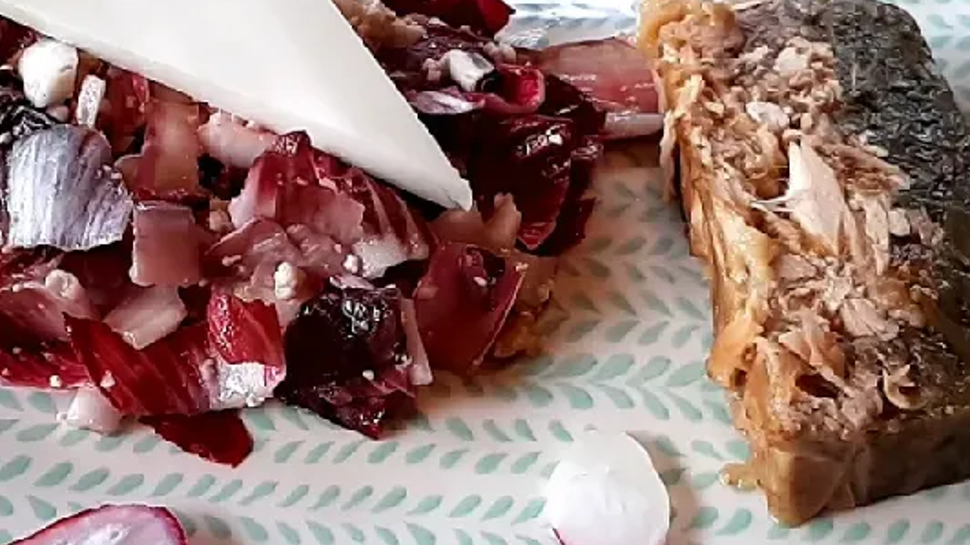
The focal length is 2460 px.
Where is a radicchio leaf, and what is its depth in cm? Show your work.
Location: (188, 361)
Opposite edges: (90, 372), (283, 350)
Span in the image = √((283 - 90)² + (372 - 350)²) = 194 px
Real span ≈ 3.1 cm
Distance = focal length · real span / span in the image = 2460 · 3.1 / 194 = 39.3 cm
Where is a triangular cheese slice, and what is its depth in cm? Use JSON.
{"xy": [225, 24], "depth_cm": 41.7}
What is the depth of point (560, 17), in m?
0.46
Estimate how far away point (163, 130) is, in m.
0.41
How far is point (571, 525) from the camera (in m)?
0.38
